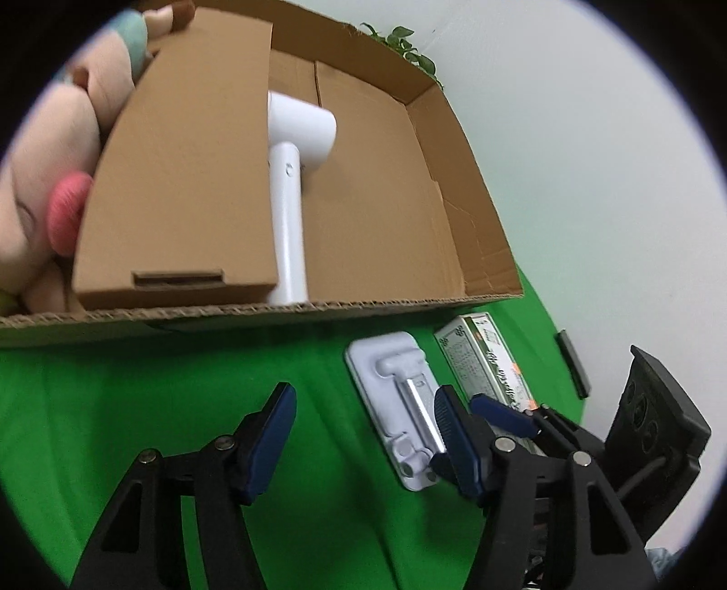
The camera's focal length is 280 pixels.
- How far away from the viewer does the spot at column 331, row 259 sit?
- 203 mm
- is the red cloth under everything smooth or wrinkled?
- the cloth is actually green, not red, and it has a few wrinkles.
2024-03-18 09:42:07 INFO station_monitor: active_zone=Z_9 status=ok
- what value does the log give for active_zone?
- the log gives active_zone as Z_9.
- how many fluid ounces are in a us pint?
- 16 fluid ounces
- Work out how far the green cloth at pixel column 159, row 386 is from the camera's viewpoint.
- 107 mm
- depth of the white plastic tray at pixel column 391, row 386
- 180 mm
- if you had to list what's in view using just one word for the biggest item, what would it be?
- box
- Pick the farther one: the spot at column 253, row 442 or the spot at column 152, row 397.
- The spot at column 152, row 397
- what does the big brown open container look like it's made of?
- corrugated cardboard
